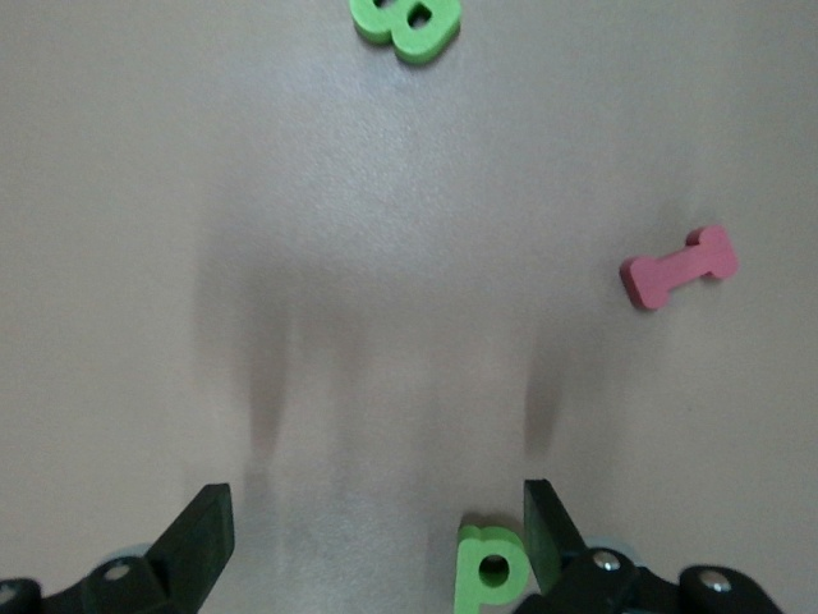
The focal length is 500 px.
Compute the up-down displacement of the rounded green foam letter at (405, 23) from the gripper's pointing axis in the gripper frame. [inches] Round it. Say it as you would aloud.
up: six inches
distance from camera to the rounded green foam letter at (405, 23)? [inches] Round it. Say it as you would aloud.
six inches
